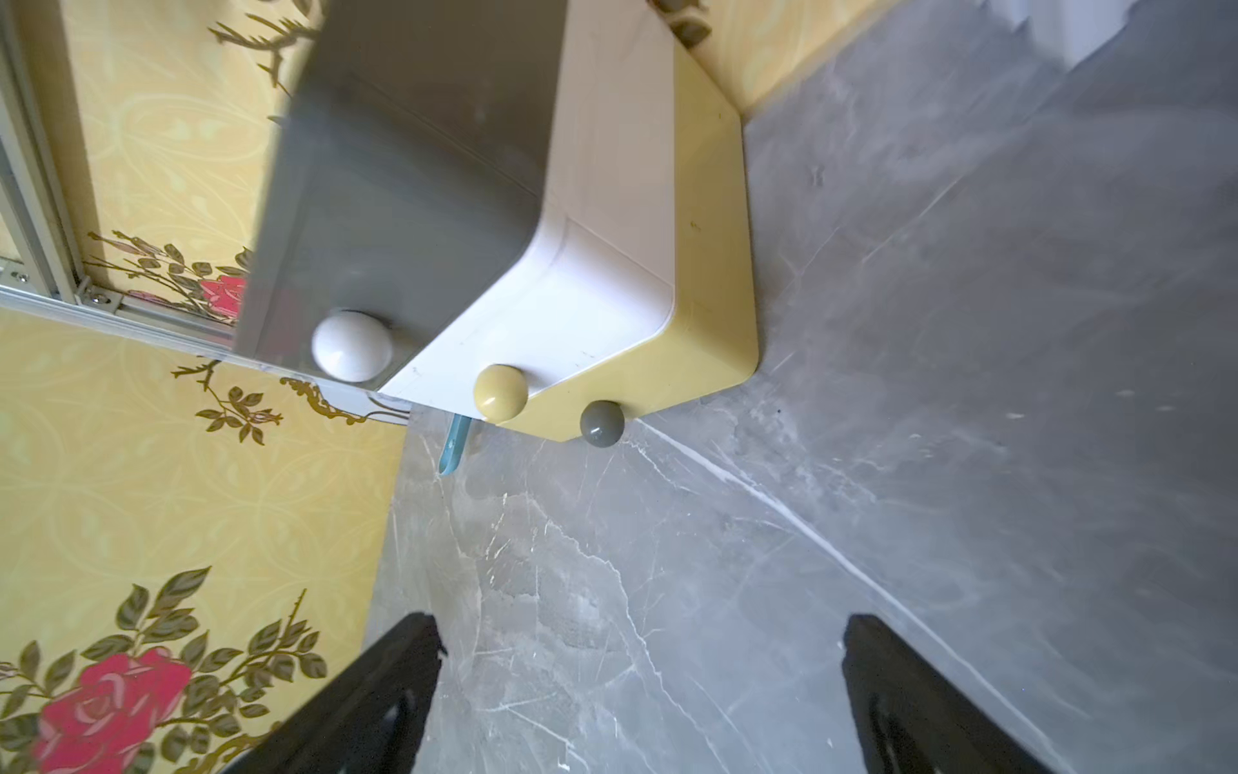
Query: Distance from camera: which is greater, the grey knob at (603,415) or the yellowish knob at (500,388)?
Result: the grey knob
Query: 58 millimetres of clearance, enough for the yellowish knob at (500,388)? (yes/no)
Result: yes
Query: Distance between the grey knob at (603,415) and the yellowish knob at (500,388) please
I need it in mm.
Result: 71 millimetres
